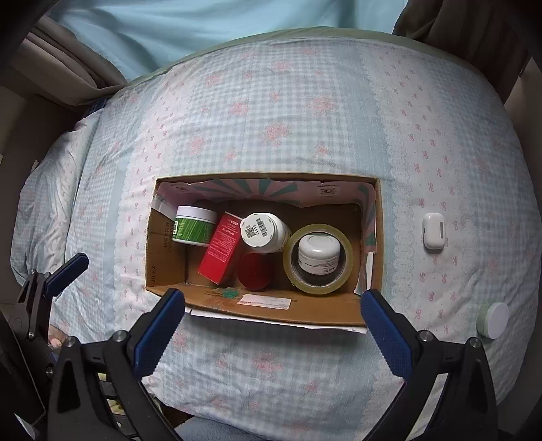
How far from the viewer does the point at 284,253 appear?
0.283 meters

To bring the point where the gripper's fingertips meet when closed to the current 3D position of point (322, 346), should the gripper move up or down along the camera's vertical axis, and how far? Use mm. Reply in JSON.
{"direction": "down", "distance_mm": 143}

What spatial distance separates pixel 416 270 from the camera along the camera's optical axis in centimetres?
27.1

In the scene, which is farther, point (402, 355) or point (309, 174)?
point (309, 174)

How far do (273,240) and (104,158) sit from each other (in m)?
0.656

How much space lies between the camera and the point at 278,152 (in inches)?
13.46

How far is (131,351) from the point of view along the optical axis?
59 mm

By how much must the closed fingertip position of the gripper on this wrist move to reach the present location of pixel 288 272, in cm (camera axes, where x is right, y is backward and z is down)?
(2.2, -14.8, 1.7)

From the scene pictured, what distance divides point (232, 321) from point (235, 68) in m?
0.563

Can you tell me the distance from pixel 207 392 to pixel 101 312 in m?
0.386

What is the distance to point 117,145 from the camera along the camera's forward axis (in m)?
0.475

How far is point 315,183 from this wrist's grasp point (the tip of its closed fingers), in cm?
15.4

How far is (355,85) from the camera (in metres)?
0.322

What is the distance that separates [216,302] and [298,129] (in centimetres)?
31.0

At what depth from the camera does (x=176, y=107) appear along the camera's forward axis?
427 millimetres

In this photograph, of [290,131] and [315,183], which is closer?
[315,183]

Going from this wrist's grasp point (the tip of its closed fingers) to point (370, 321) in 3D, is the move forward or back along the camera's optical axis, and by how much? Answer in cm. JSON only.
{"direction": "back", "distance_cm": 2.8}

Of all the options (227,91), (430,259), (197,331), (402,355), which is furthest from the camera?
(227,91)

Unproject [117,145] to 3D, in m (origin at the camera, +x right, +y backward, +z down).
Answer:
(-0.483, -0.476, -0.274)

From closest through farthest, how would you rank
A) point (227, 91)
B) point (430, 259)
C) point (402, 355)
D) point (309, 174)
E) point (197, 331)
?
point (402, 355), point (309, 174), point (430, 259), point (197, 331), point (227, 91)

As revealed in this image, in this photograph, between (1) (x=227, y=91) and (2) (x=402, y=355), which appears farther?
(1) (x=227, y=91)

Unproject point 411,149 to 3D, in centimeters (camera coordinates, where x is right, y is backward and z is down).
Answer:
(24.6, -28.5, -14.6)

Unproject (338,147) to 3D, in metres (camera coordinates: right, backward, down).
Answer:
(0.113, -0.317, -0.143)

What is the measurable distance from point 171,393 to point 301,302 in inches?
15.23

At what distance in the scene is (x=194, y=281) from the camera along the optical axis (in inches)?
13.74

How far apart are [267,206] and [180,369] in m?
0.369

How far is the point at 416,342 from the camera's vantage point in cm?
6.1
